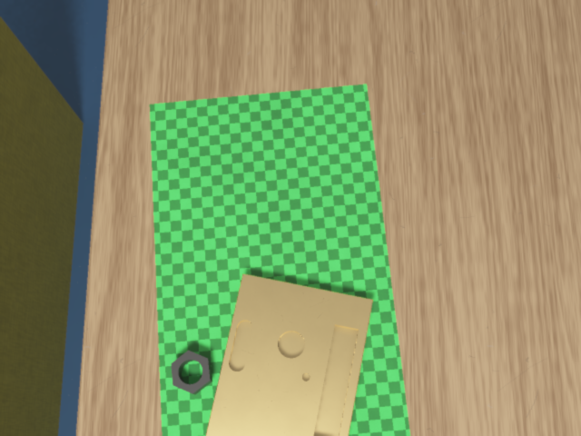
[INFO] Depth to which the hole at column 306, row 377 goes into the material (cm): 0.5
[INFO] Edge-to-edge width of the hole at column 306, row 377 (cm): 0.7
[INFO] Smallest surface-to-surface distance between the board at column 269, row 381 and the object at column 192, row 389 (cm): 0.7
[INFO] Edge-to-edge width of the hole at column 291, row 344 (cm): 2.3
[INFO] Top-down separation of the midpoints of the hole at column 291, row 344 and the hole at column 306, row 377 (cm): 3.0
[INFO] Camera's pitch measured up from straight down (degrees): 16
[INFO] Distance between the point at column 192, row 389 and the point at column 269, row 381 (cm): 6.5
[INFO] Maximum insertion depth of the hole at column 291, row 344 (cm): 0.7
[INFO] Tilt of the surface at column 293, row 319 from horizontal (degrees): 0
